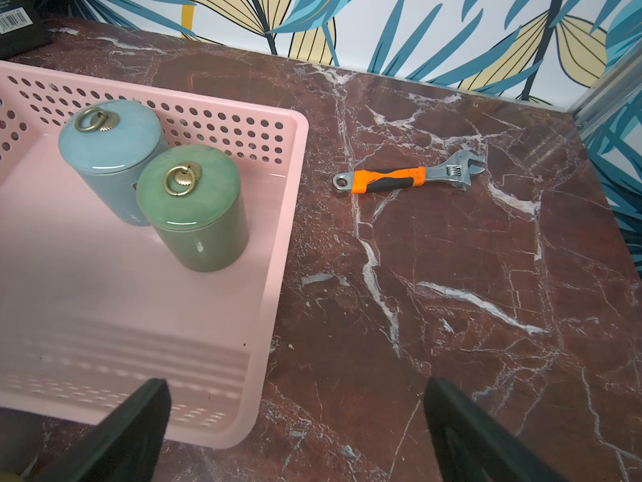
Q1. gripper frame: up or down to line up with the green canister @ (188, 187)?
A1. up

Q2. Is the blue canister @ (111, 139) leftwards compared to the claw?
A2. yes

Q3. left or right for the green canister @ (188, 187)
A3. left

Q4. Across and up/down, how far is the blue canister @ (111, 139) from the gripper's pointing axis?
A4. left 15.2 cm, then up 5.6 cm

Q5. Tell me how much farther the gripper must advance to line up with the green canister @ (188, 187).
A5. approx. 13.0 cm

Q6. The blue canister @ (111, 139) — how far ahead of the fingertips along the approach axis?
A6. approx. 16.6 cm

